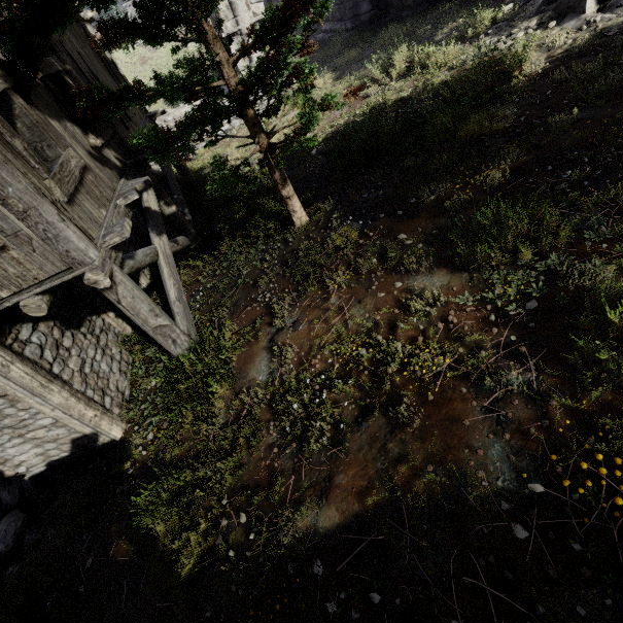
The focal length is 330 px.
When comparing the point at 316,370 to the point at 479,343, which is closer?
the point at 479,343

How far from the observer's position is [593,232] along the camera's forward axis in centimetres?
423

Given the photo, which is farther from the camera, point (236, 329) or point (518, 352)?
point (236, 329)

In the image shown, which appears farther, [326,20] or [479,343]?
[326,20]

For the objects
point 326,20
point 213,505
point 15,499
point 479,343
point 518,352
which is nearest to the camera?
point 518,352

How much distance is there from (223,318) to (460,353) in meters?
4.79

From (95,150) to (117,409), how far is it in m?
5.08

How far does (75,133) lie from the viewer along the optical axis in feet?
18.5

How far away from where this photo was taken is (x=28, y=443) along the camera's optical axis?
604 centimetres

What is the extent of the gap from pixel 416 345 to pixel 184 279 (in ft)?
23.6

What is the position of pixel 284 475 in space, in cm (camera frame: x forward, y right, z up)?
(428, -35, -211)

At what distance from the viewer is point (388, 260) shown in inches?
217

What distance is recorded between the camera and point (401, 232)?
19.2 ft

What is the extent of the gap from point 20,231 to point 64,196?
2.42ft

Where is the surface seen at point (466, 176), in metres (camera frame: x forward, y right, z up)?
(5.92, 2.78, 2.42)

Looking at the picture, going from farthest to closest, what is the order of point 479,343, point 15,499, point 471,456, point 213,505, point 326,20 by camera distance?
1. point 326,20
2. point 15,499
3. point 213,505
4. point 479,343
5. point 471,456

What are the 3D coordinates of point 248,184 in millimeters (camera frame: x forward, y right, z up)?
(5747, -1107, 2233)

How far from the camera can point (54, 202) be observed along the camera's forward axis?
167 inches

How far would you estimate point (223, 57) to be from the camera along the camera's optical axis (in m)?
5.38

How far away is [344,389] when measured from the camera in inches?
181

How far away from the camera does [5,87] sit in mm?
4234

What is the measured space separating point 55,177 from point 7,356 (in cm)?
283

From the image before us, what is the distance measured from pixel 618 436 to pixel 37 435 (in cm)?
828
